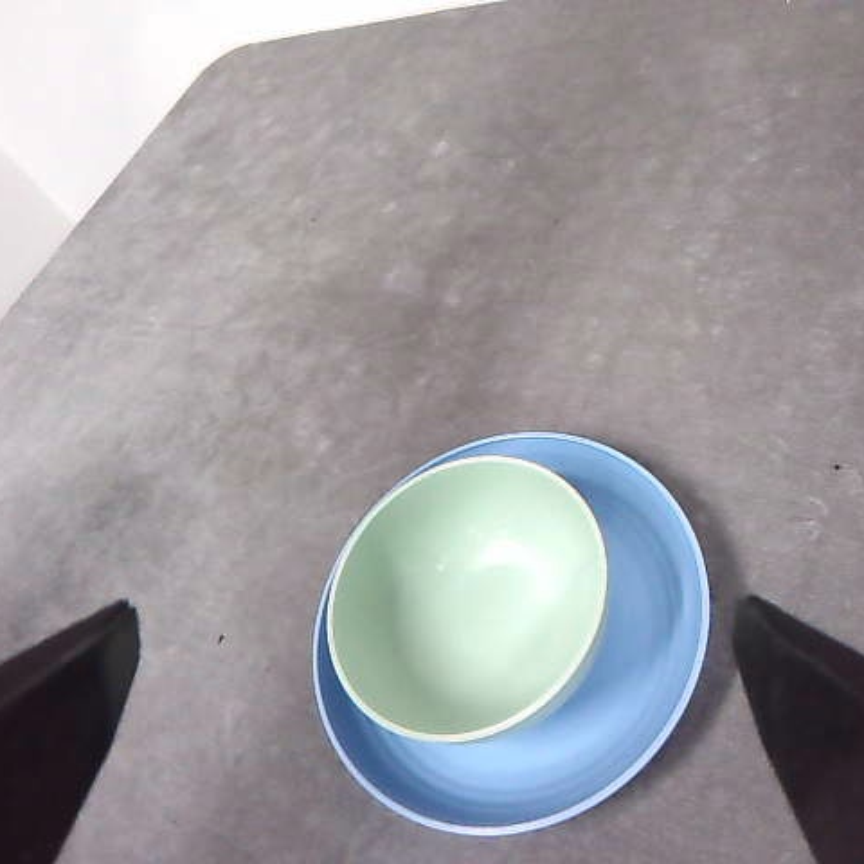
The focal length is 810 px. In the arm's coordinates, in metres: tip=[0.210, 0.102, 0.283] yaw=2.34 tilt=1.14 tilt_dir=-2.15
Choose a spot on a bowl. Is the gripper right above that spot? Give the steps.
Bowl: at (465, 596)
Spot straight below the gripper: below the picture
Error right in the picture ≈ -0.103 m
Error up in the picture ≈ 0.155 m
Picture right, in the arm's axes = (cos(yaw), sin(yaw)) = (cos(2.34), sin(2.34)) = (-0.696, 0.718)
Picture up, in the arm's axes = (-sin(yaw), cos(yaw)) = (-0.718, -0.696)
Move = error right × picture right + error up × picture up = -0.103 × (-0.696, 0.718) + 0.155 × (-0.718, -0.696) = (-0.040, -0.182) m
New position = tip + move = (0.210, 0.102) + (-0.040, -0.182) = (0.170, -0.080) m
Distance to move = √((-0.040)² + (-0.182)²) = 0.186 m
Lined up (within 0.02 m)? 0.186 ≥ 0.02, so no
